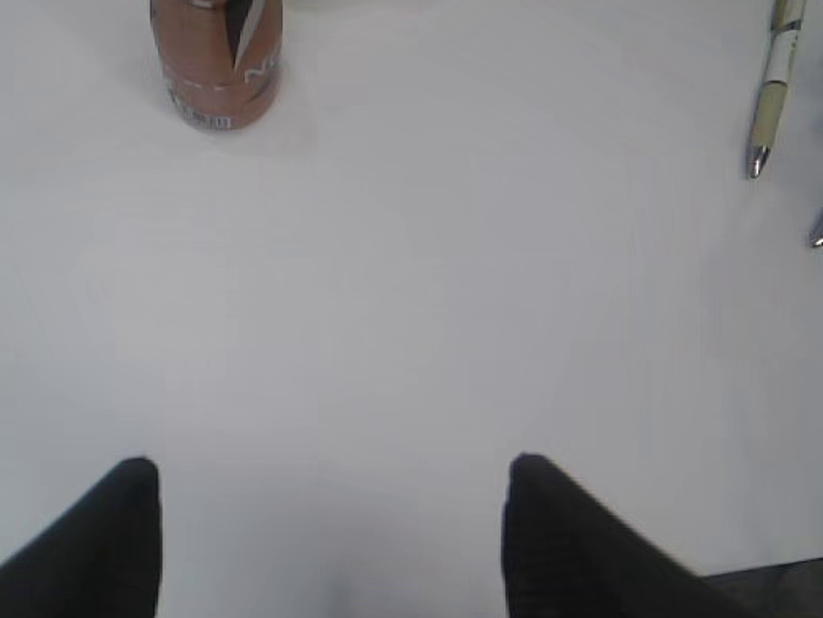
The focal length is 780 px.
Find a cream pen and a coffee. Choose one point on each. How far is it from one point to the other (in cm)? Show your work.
Cream pen: pixel (771, 73), depth ≈ 43.0 cm
Coffee: pixel (217, 33), depth ≈ 31.1 cm
Gap across the image ≈ 28.9 cm
Depth gap = 43.0 − 31.1 = 11.9 cm
Distance = √(gap across the image² + depth gap²) = √(28.9² + 11.9²) = 31.3 cm
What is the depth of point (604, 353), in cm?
39.6
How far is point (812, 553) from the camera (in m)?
0.389
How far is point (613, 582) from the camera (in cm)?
8.2
